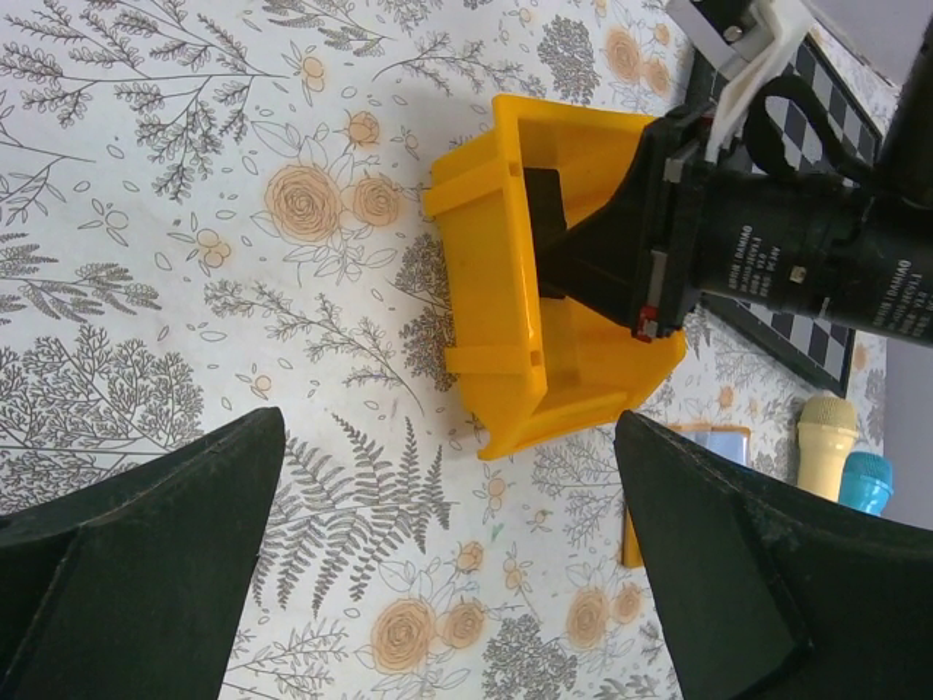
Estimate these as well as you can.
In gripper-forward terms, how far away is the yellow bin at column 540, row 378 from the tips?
Something like 8.4 centimeters.

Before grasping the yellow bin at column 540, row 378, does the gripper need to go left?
No.

